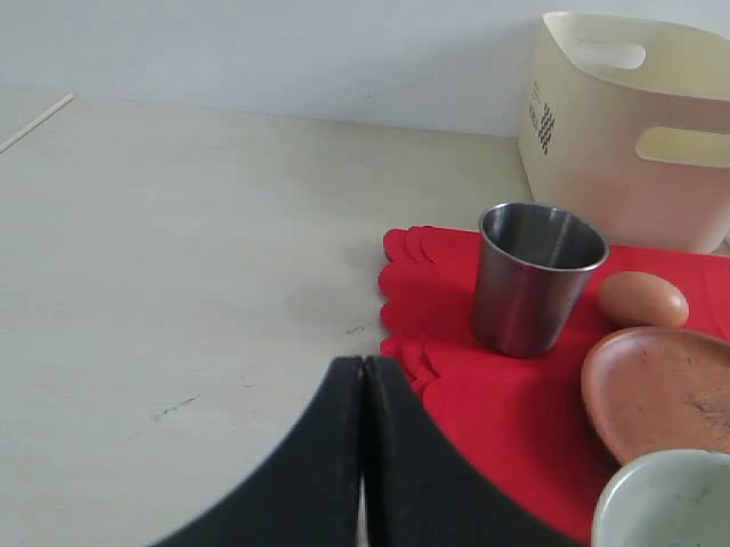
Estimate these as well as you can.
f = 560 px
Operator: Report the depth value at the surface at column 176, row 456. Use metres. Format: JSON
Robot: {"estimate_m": 0.295}
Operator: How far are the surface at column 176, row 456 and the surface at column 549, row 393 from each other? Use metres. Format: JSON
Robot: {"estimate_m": 0.216}
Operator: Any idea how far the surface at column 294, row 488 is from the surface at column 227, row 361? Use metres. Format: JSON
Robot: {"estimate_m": 0.294}
